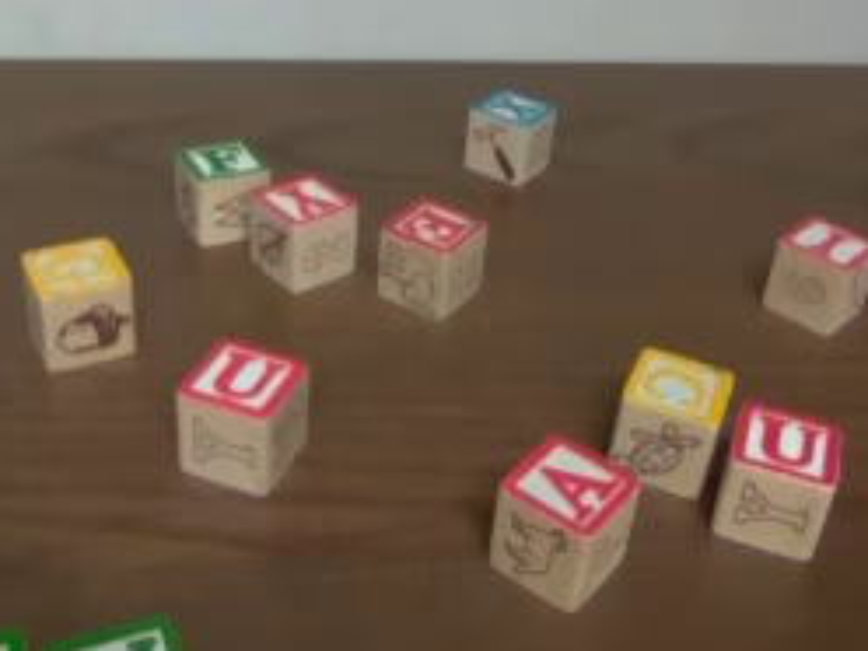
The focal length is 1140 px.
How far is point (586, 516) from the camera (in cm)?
29.9
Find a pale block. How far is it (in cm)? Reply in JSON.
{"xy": [568, 495], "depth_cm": 30.7}
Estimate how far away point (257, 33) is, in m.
0.607
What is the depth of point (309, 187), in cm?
43.6
